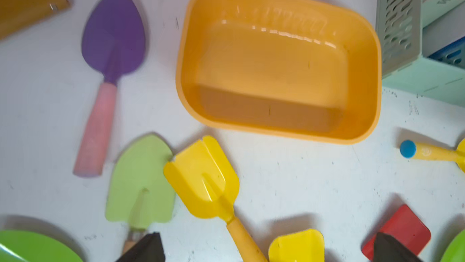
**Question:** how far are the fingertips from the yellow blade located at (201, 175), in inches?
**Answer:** ~7.9 in

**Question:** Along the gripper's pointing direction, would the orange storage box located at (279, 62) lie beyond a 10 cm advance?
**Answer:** yes

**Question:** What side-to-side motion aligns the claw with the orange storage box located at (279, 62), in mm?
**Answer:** 20 mm right

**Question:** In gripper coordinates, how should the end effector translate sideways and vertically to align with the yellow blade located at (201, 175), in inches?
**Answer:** 3.1 in left, 3.8 in down

